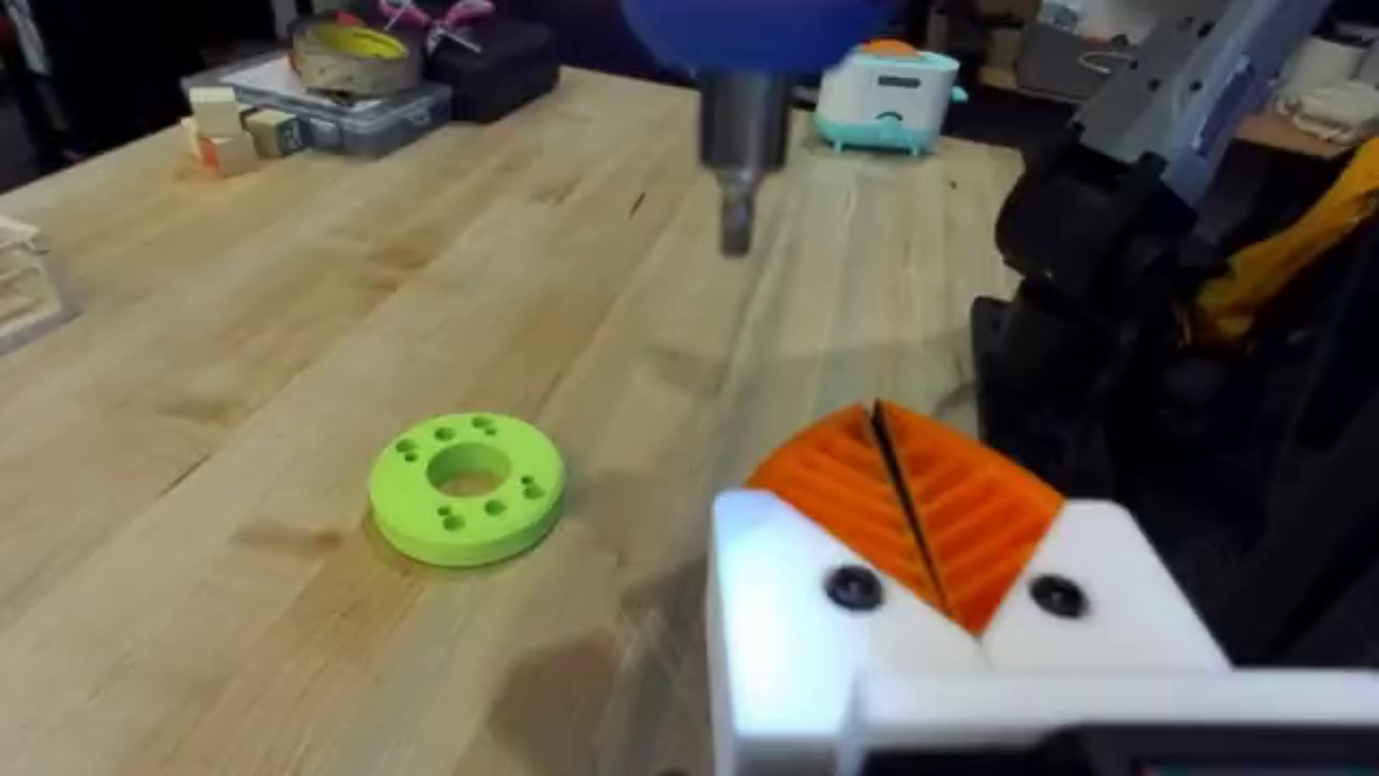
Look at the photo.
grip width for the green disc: 85 mm.
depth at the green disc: 384 mm.
